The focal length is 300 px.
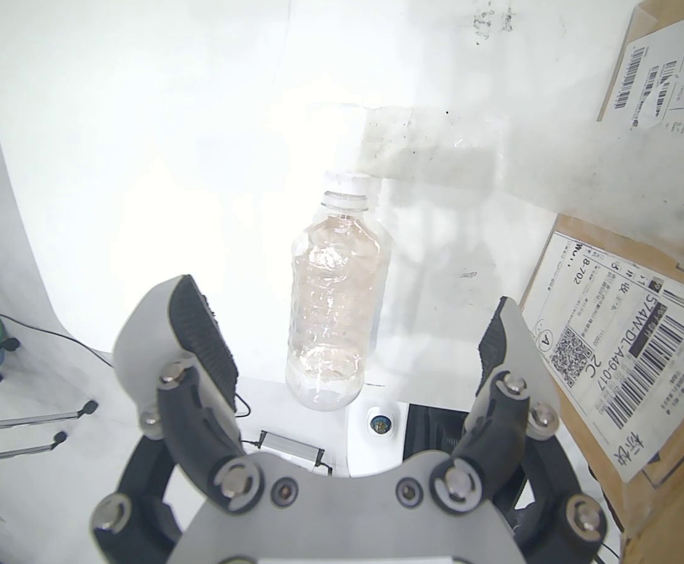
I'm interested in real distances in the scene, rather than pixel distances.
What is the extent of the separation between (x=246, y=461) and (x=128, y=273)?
295 millimetres

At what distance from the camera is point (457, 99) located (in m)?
0.186

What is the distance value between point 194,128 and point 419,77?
0.542 ft

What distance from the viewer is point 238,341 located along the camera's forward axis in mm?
298

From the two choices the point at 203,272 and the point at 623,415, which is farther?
the point at 203,272

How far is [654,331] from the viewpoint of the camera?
0.385 ft

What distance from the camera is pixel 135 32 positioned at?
197mm

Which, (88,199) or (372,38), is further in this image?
(88,199)

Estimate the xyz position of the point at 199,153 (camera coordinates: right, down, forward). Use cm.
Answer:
(-11.0, -10.0, 22.7)

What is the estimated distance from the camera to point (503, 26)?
166 mm

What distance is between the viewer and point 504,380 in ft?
0.265

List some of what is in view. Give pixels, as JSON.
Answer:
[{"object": "clear plastic bottle", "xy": [334, 301]}]

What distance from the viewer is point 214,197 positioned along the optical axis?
0.240m

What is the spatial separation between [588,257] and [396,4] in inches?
7.63

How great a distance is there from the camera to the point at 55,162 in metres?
0.247

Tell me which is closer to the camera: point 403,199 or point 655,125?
point 655,125

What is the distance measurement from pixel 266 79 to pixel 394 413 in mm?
654

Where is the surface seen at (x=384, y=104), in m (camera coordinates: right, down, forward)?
(0.028, -0.119, 0.195)
